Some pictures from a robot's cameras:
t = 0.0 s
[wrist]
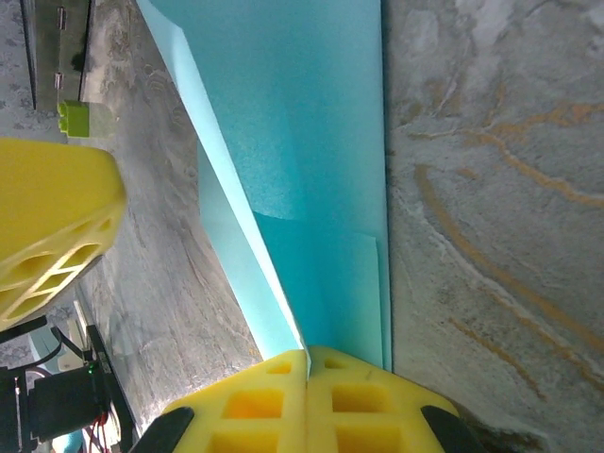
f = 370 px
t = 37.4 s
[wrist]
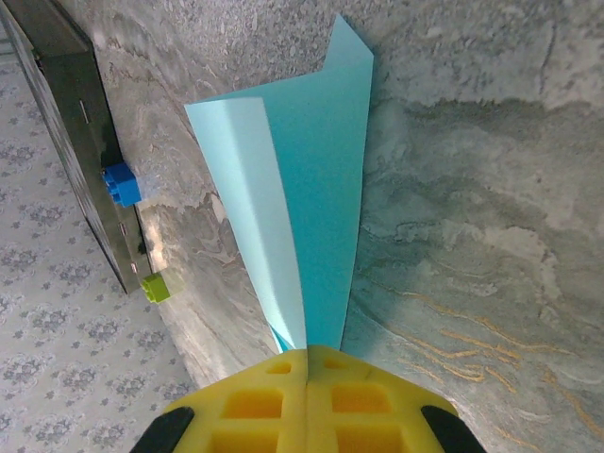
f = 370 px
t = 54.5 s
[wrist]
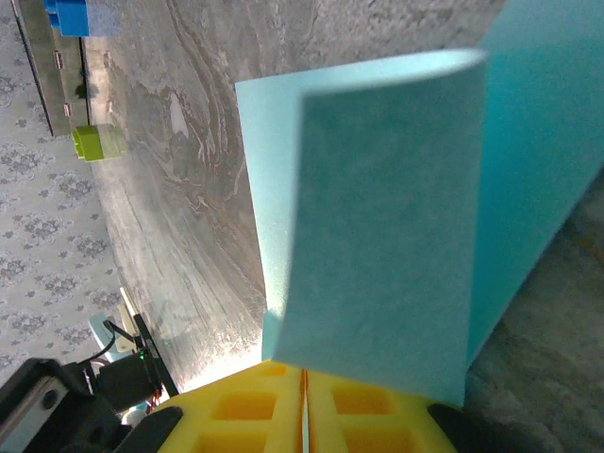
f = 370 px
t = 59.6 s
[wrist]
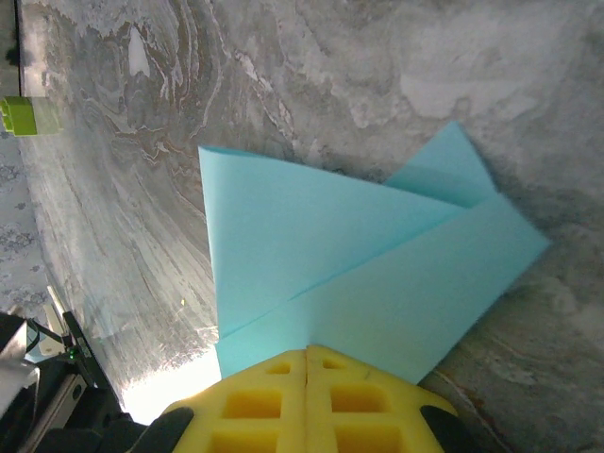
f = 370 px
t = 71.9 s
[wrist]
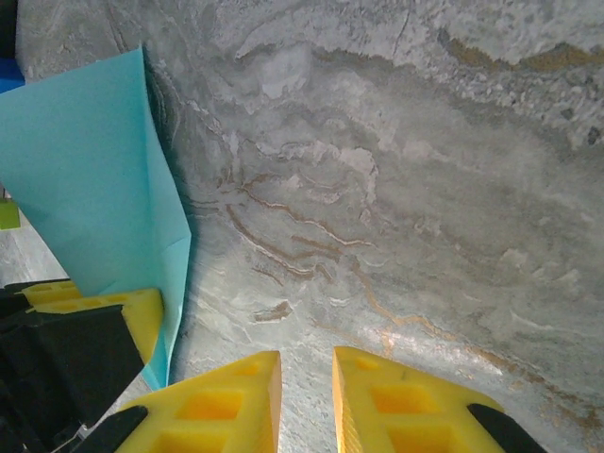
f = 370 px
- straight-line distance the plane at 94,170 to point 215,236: 0.08 m.
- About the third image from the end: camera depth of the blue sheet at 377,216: 0.06 m.
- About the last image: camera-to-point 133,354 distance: 0.18 m.
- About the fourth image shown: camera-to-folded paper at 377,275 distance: 0.07 m.
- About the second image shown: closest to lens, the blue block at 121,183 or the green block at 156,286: The blue block.
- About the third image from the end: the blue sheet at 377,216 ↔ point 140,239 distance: 0.32 m.
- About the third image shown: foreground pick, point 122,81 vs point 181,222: Point 181,222.
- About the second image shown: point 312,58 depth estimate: 0.11 m.
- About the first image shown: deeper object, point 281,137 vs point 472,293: Point 281,137.
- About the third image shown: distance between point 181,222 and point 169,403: 0.14 m.
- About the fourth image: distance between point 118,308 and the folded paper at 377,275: 0.25 m.
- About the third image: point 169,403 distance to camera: 0.07 m.
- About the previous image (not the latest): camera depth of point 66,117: 0.26 m.
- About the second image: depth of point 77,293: 0.64 m.
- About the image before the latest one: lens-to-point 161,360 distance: 0.21 m.
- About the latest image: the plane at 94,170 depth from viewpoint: 0.19 m.
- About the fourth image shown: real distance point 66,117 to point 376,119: 0.27 m.
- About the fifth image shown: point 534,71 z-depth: 0.08 m.
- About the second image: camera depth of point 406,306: 0.12 m.
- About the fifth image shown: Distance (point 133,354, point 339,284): 0.12 m.
